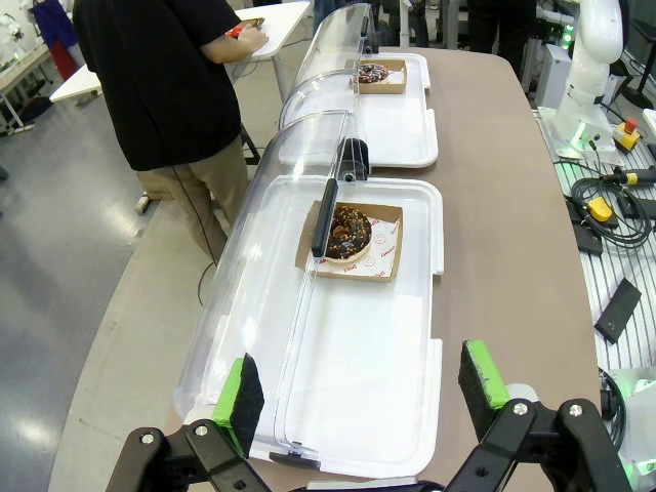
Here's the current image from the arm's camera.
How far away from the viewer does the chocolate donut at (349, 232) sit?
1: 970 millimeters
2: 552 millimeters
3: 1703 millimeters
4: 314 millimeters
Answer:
2
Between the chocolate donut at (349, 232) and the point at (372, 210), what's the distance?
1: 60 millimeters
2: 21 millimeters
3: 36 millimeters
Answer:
1
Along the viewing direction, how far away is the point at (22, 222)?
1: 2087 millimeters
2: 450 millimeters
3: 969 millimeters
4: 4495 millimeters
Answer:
1
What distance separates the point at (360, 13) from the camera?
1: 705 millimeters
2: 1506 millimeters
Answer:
1
